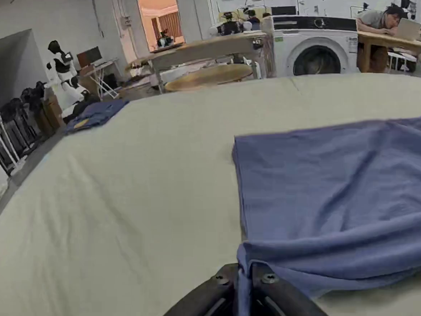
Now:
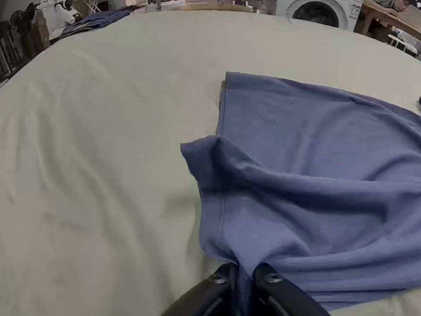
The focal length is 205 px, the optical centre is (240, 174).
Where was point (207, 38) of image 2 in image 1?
[210, 142]
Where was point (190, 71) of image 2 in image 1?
[198, 216]
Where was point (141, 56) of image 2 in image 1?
[141, 185]
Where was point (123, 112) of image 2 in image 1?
[134, 291]
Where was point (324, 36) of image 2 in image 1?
[335, 95]
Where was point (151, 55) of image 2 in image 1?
[152, 183]
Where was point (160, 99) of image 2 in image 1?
[170, 272]
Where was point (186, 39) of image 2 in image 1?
[187, 148]
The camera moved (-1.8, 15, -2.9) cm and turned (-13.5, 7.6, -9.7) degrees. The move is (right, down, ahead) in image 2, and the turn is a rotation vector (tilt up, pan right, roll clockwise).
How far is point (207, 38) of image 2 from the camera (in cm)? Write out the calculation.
Match in image 1: (210, 142)
Lens distortion: too large to triangulate
Estimated depth ≈ 42.7 cm
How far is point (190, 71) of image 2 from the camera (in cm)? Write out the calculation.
Match in image 1: (198, 216)
Lens distortion: too large to triangulate
Estimated depth ≈ 30.7 cm
